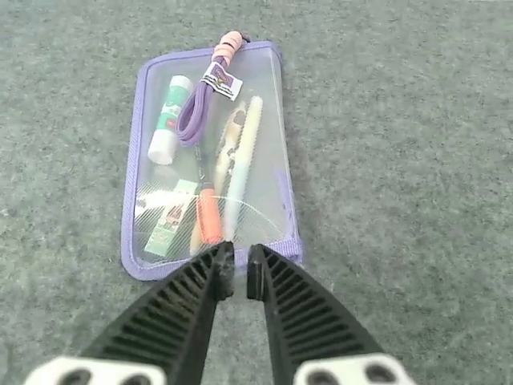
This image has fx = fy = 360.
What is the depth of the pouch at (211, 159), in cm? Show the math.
Physical size ≈ 13.1 cm
Edge pixels: (127, 169), (286, 151)
Apparent size = √((286 − 127)² + (169 − 151)²) = 160 px
Depth = focal length × physical size ÷ apparent size = 360 × 13.1 ÷ 160 = 29.5 cm
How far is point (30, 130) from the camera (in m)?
0.321
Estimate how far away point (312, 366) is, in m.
0.076
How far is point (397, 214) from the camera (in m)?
0.266
